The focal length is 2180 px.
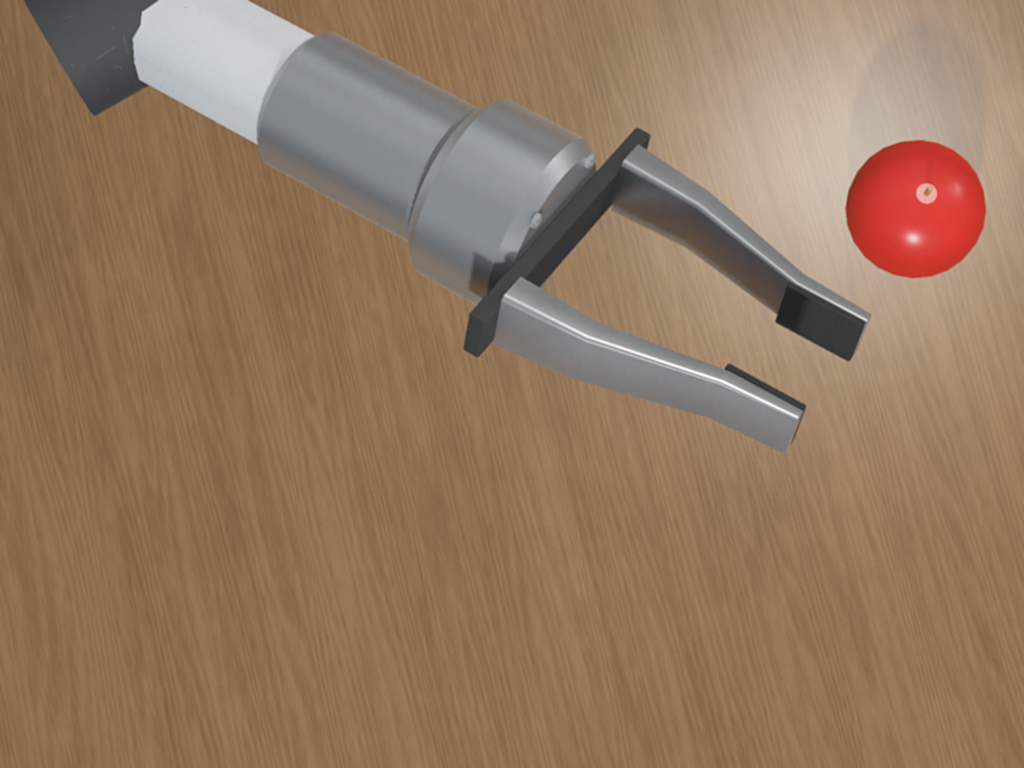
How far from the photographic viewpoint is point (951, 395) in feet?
3.217

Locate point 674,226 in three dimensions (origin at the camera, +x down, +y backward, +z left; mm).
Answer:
(-52, -723, -54)

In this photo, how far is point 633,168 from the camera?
71.8cm

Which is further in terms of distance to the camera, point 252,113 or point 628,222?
point 628,222

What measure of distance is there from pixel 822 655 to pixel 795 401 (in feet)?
1.057

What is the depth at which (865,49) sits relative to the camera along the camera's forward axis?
1007 millimetres

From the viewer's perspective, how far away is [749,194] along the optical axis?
996 millimetres

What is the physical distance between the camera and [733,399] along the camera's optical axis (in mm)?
669

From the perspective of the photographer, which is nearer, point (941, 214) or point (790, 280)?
point (790, 280)

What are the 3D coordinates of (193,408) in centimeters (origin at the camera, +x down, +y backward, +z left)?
(1.1, -98.3, 14.3)

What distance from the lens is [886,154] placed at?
0.953 meters

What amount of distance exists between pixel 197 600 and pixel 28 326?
0.147 meters

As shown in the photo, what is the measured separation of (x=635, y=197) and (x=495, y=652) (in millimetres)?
304

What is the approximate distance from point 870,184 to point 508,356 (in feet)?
0.584

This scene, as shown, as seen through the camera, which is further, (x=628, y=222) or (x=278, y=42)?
(x=628, y=222)

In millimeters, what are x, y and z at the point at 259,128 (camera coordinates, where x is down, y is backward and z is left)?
(-84, -716, 83)

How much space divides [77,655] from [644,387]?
390 millimetres

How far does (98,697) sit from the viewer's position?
96.3 centimetres

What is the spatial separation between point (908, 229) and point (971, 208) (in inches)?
1.17

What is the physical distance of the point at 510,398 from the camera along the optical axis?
982 millimetres

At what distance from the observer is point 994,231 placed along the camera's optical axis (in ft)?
3.256
